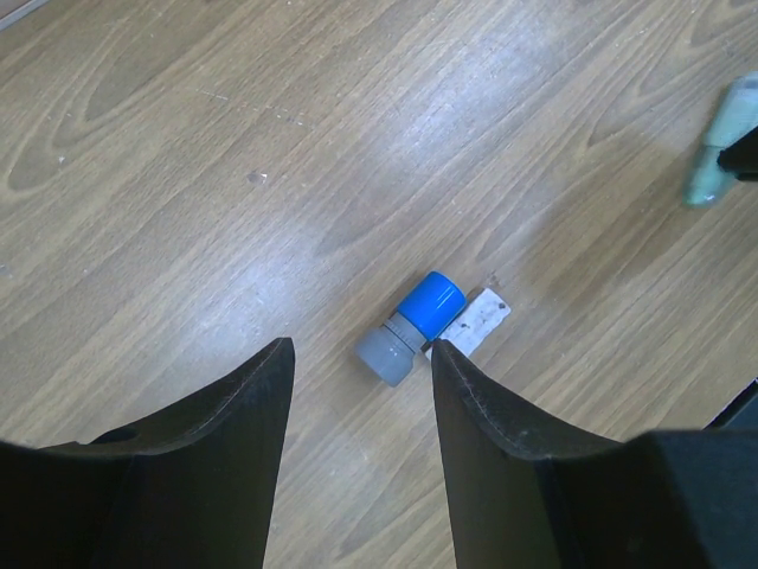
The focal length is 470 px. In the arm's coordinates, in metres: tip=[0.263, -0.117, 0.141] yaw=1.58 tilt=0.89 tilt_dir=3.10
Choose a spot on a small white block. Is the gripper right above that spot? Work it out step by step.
Small white block: at (488, 308)
Spot straight below the gripper: (358, 324)
Offset right in the image ~ 0.075 m
Offset up in the image ~ 0.010 m
Image right, in the arm's axes = (cos(yaw), sin(yaw)) = (cos(1.58), sin(1.58)) = (-0.009, 1.000)
Image up, in the arm's axes = (-sin(yaw), cos(yaw)) = (-1.000, -0.009)
Move = offset right * image right + offset up * image up = 0.075 * (-0.009, 1.000) + 0.010 * (-1.000, -0.009) = (-0.011, 0.075) m
Goal = tip + move = (0.263, -0.117) + (-0.011, 0.075) = (0.252, -0.042) m
Length of the move = sqrt((-0.011)**2 + 0.075**2) = 0.076 m
Lined up (within 0.02 m)? 0.076 >= 0.02, so no
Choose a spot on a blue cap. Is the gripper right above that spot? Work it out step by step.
Blue cap: at (432, 305)
Spot straight below the gripper: (358, 324)
Offset right in the image ~ 0.040 m
Offset up in the image ~ 0.013 m
Image right, in the arm's axes = (cos(yaw), sin(yaw)) = (cos(1.58), sin(1.58)) = (-0.009, 1.000)
Image up, in the arm's axes = (-sin(yaw), cos(yaw)) = (-1.000, -0.009)
Move = offset right * image right + offset up * image up = 0.040 * (-0.009, 1.000) + 0.013 * (-1.000, -0.009) = (-0.013, 0.040) m
Goal = tip + move = (0.263, -0.117) + (-0.013, 0.040) = (0.250, -0.077) m
Length of the move = sqrt((-0.013)**2 + 0.040**2) = 0.042 m
Lined up (within 0.02 m)? 0.042 >= 0.02, so no
